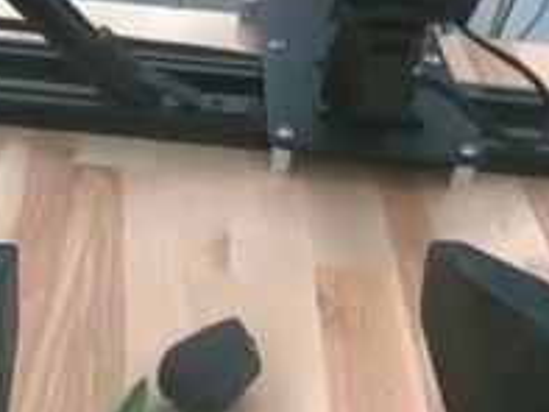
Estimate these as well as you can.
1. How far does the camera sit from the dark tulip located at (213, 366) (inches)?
Roughly 15.0 in
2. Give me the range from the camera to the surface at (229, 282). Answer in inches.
Roughly 18.1 in
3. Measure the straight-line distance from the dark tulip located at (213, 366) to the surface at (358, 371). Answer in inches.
Roughly 3.1 in
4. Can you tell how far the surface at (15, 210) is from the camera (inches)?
Roughly 18.7 in
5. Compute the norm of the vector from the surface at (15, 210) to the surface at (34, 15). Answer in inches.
Roughly 4.4 in
